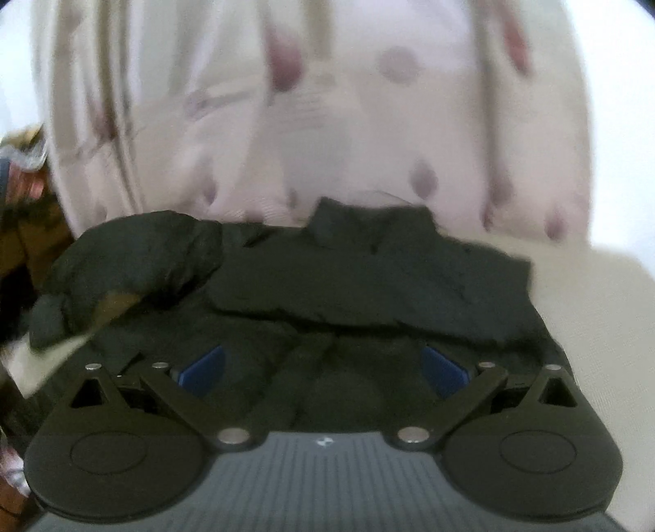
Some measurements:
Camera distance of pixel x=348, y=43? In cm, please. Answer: 43 centimetres
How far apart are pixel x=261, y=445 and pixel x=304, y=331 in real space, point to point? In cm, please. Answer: 27 centimetres
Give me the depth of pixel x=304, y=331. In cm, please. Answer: 33 centimetres
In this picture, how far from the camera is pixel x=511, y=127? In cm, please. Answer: 40 centimetres
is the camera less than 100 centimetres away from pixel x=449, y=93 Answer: yes
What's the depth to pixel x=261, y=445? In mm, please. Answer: 54 millimetres
